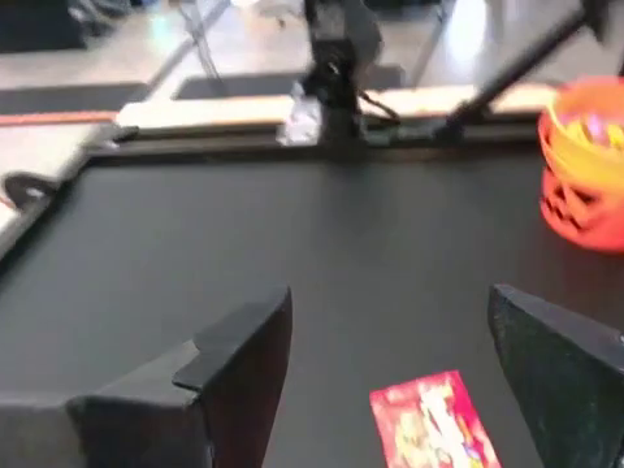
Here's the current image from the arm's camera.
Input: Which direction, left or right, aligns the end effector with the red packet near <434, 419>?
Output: right
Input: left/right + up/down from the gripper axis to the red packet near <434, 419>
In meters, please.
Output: right by 0.051 meters; down by 0.176 meters
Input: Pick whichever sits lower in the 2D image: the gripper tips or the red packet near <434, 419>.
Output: the red packet near <434, 419>
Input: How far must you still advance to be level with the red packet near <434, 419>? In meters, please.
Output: approx. 0.150 meters
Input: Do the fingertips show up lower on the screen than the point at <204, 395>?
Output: no
